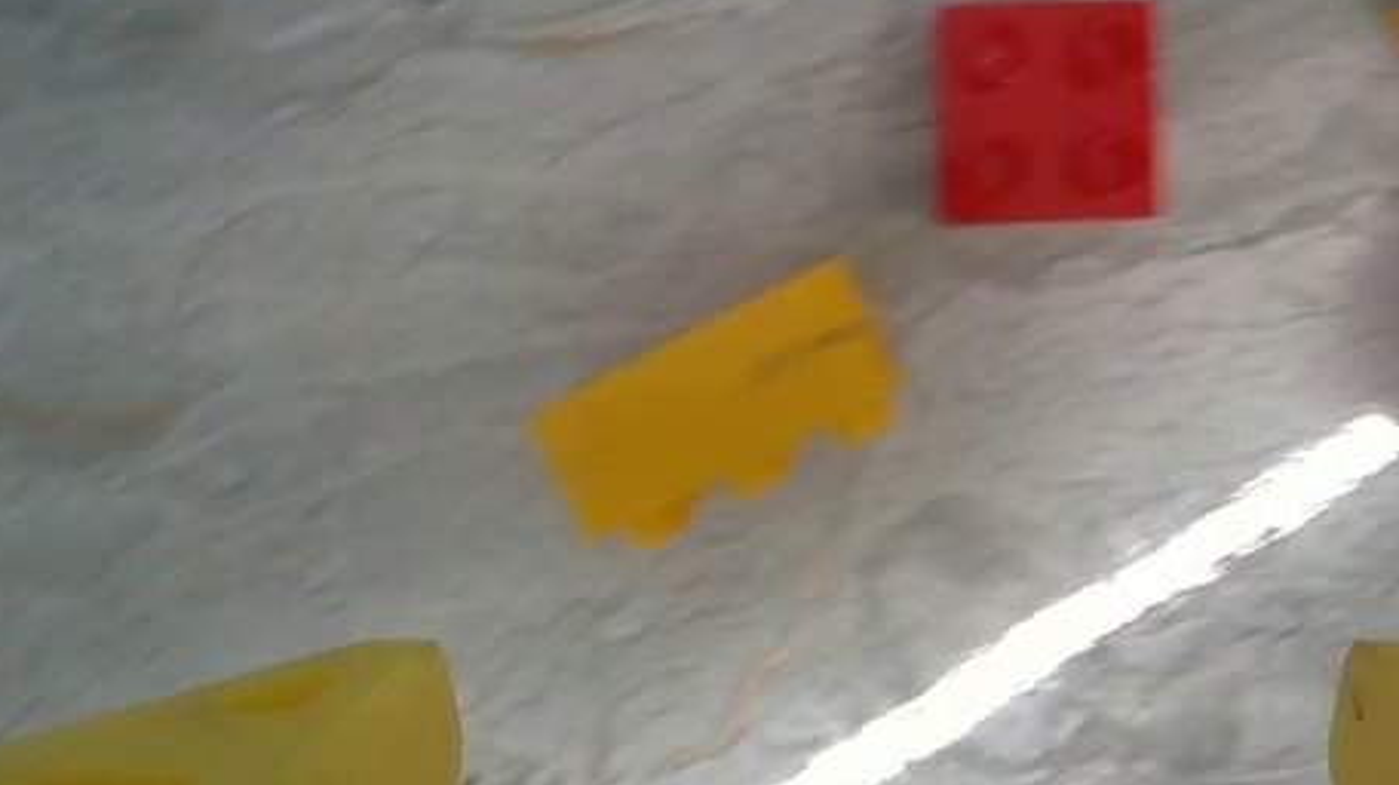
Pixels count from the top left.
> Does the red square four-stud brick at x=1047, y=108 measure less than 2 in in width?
Yes.
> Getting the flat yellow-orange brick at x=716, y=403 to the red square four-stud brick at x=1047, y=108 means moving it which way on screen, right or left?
right
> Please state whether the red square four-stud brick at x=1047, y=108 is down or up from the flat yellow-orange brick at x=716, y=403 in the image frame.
up
